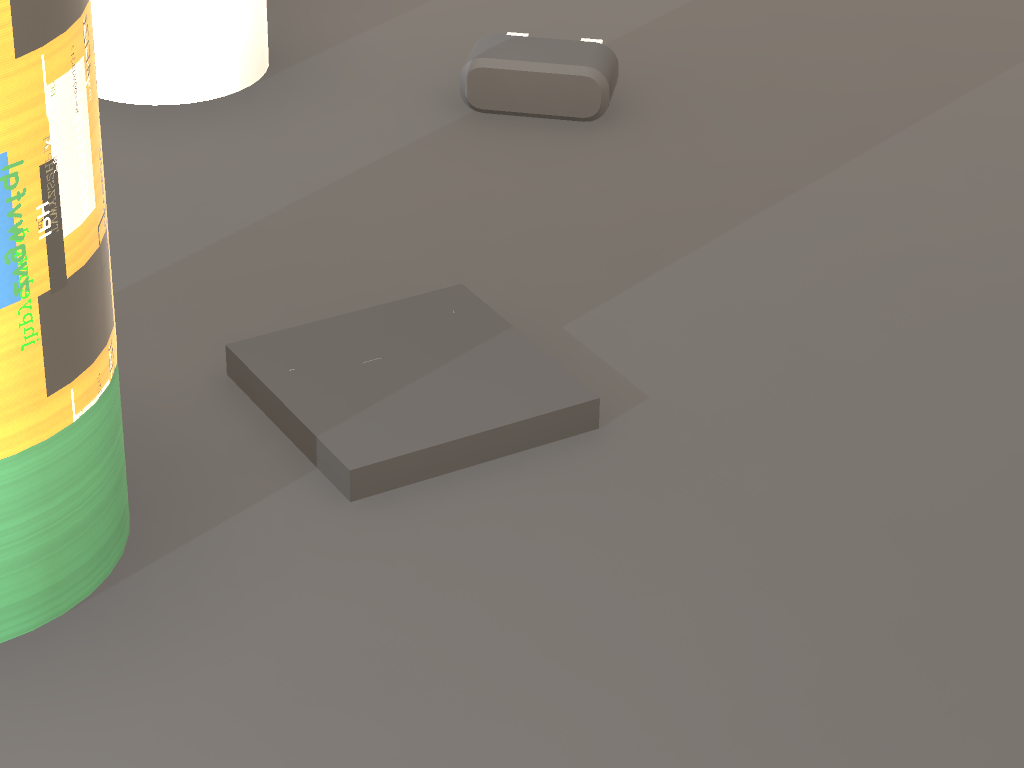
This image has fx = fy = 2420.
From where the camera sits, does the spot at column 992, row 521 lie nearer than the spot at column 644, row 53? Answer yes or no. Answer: Yes
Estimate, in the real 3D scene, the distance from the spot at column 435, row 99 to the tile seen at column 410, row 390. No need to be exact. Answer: Best guess: 0.18m.
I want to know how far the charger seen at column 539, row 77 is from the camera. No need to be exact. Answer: Its depth is about 0.68m.
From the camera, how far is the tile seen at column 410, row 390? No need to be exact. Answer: It's about 0.53m away.
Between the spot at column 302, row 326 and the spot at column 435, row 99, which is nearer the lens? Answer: the spot at column 302, row 326
